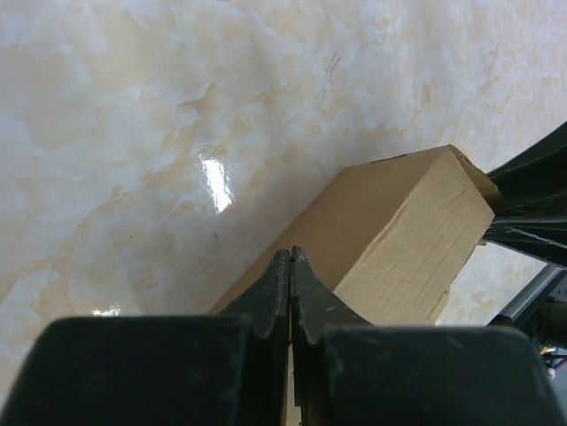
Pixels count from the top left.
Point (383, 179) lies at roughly 21 centimetres from the camera.
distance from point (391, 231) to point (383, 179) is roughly 5 centimetres
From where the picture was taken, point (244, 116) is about 21 centimetres away.
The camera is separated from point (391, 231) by 16 centimetres.
